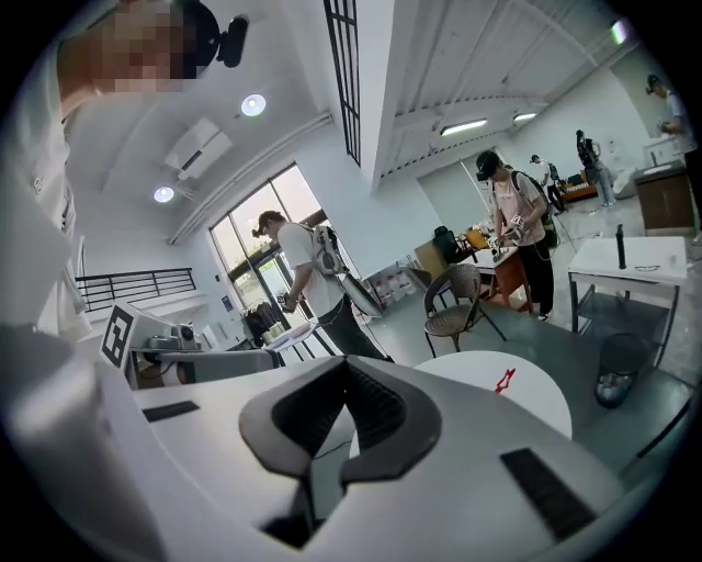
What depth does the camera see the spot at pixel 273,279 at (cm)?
Approximately 455.1 centimeters.
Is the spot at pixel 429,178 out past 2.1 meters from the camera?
Yes.
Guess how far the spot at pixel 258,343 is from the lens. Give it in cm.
Approximately 423.2 centimeters.
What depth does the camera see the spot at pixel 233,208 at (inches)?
Approximately 172.4 inches.
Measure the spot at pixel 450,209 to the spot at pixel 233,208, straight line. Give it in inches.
Approximately 250.6 inches.
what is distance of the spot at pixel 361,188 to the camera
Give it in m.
Approximately 3.848 meters.
